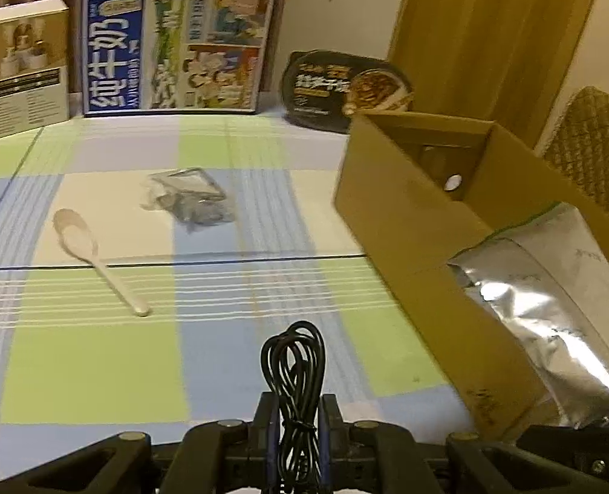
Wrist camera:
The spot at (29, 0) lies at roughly 1085 mm from the camera.
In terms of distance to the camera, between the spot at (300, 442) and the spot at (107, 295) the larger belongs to the spot at (107, 295).
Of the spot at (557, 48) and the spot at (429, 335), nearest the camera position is the spot at (429, 335).
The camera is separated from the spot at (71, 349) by 320 mm.
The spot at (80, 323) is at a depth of 344 mm.
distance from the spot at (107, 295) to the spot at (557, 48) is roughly 1073 mm
